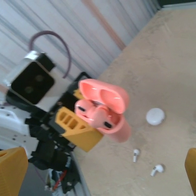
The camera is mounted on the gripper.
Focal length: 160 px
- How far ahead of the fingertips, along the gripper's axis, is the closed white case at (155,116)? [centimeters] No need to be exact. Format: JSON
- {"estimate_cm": 29}
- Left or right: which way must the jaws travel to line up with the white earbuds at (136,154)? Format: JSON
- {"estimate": "right"}
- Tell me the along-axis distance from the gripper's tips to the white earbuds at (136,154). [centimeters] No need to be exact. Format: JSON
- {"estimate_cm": 23}
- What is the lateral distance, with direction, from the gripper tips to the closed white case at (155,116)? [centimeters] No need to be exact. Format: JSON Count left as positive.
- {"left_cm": -13}
